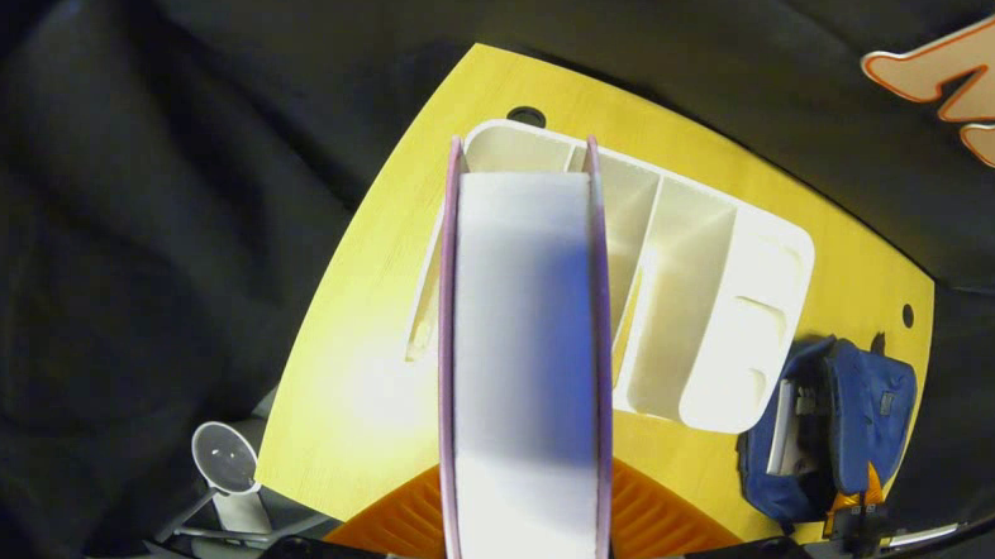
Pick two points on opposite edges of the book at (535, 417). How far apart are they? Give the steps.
Real size ≈ 4.1 cm
Endpoints: (439, 417), (612, 417)
Size in pixels = 612 - 439 = 173 px
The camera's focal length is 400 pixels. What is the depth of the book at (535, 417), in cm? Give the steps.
Distance from the camera = focal length · real size / size in pixels = 400 · 4.1 / 173 = 9.5 cm
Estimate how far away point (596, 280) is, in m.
0.10
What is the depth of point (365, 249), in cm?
45.5
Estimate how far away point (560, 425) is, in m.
0.09
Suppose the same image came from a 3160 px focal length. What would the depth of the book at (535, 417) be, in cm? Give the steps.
Distance from the camera = focal length · real size / size in pixels = 3160 · 4.1 / 173 = 74.9 cm
